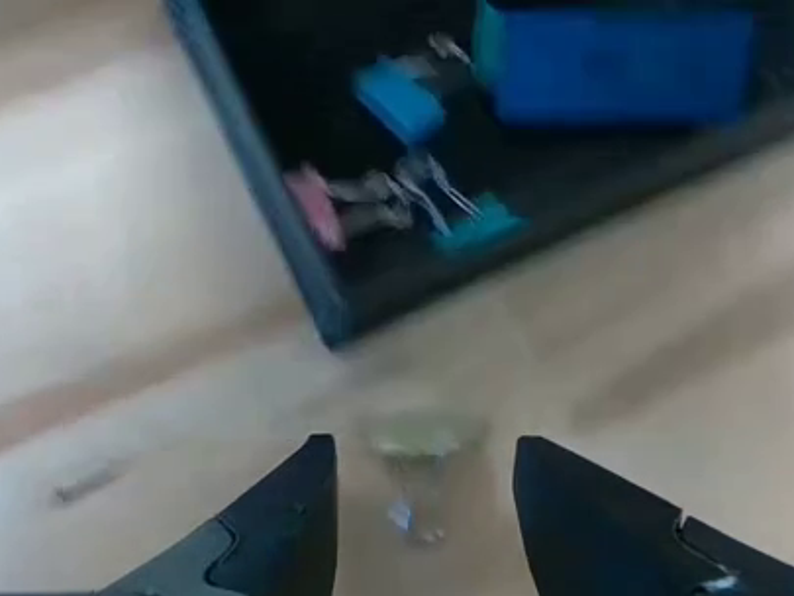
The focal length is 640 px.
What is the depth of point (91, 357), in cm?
11.8
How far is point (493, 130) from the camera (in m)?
0.130
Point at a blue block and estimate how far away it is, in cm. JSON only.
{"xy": [610, 57], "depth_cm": 12.5}
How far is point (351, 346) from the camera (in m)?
0.123
